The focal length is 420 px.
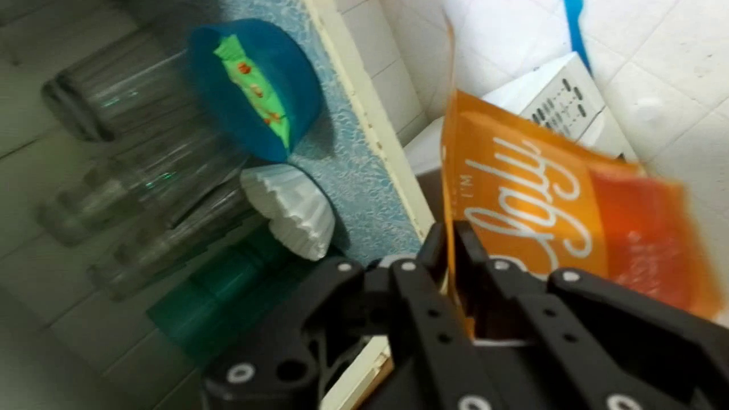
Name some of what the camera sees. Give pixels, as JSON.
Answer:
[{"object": "orange sachet", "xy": [561, 208]}]

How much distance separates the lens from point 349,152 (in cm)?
36.6

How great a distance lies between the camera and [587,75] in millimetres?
524

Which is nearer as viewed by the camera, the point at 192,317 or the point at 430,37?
the point at 192,317

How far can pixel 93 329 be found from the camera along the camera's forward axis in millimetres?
477

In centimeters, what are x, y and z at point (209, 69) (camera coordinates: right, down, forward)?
(-12.8, -11.2, 34.1)

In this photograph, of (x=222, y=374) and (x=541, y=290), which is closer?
(x=222, y=374)

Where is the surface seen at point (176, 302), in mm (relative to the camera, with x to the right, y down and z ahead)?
(-218, 110, 478)

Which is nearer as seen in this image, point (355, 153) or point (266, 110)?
point (266, 110)

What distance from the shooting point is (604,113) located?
20.57 inches

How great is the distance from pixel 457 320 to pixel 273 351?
0.135ft

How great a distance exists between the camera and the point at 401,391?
0.271ft

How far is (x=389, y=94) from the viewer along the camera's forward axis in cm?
72.7

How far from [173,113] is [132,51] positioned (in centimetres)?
6.1

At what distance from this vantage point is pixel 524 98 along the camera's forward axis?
478 mm

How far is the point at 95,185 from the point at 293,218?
0.668 ft

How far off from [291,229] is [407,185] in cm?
14.1

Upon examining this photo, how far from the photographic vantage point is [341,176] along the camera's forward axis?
39.9cm
